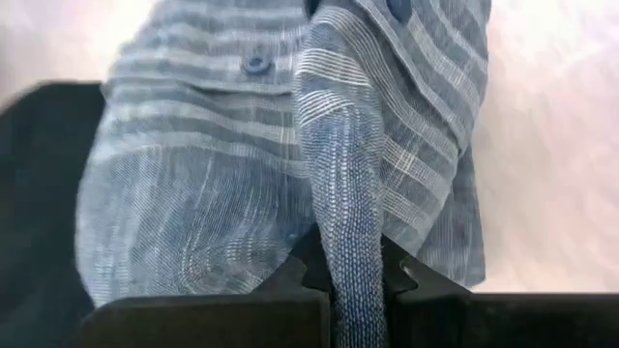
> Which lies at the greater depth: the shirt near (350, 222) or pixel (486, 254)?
pixel (486, 254)
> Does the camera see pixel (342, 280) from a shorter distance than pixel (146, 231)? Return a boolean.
true
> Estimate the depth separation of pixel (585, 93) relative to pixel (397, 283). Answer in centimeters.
12.9 cm
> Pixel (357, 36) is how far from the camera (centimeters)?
10.5 cm
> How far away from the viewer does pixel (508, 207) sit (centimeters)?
19.6 cm
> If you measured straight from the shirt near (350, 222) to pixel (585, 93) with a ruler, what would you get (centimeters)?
20.5 cm
